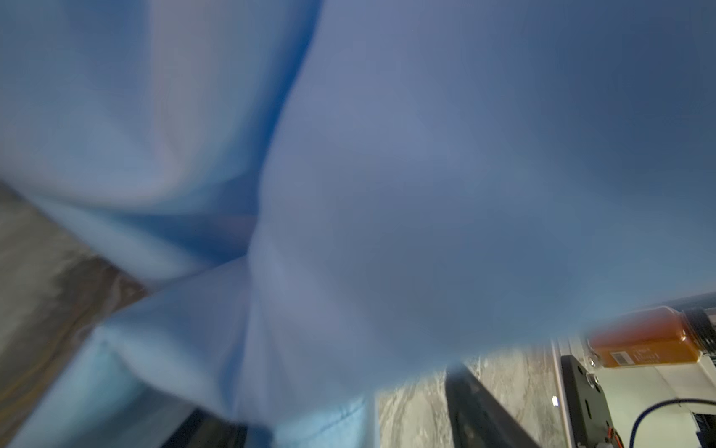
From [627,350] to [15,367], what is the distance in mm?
488

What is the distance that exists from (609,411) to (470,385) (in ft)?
1.149

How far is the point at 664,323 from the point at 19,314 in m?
0.493

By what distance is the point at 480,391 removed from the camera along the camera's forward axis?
0.079m

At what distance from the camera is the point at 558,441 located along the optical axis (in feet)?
0.783

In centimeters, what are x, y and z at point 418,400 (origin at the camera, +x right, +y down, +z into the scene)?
(3.3, 9.1, 16.1)

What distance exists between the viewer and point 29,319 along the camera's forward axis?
0.079 metres

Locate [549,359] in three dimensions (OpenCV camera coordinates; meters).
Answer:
(0.187, 0.123, 0.289)

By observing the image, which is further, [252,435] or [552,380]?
[552,380]

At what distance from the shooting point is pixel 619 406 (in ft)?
1.156

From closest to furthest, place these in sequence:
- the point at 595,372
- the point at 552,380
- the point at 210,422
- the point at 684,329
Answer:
the point at 210,422
the point at 552,380
the point at 684,329
the point at 595,372

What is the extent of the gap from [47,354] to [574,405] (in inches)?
14.51

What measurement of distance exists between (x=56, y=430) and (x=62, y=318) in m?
0.028

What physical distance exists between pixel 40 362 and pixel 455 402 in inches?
4.73

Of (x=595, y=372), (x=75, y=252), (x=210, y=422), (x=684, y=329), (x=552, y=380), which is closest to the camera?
(x=210, y=422)

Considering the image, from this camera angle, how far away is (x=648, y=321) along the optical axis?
0.329m

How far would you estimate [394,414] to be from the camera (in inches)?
5.80

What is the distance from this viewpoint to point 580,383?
29.3 centimetres

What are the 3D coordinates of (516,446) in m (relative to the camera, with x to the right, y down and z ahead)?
(0.033, 0.044, 0.063)

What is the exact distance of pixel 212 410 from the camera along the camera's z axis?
0.236 ft

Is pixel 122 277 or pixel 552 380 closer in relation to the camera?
pixel 122 277

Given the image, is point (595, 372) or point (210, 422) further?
point (595, 372)

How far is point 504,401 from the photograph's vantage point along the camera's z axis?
0.700 ft
